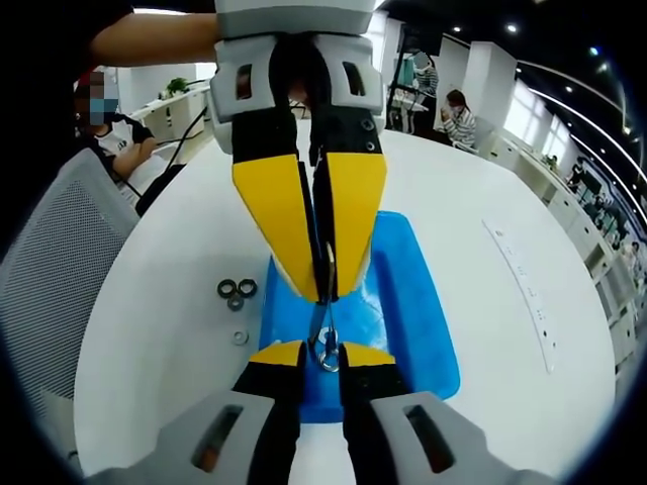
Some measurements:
(1) From the camera, how far is the point at (233,294), in cm?
Solution: 18.1
(2) In the actual world, the point at (204,135) is how far from the point at (251,165), in cm?
Solution: 335.8
(3) Please determine how far apart the point at (437,224) and the point at (505,274) are. Use cm.
Solution: 13.8
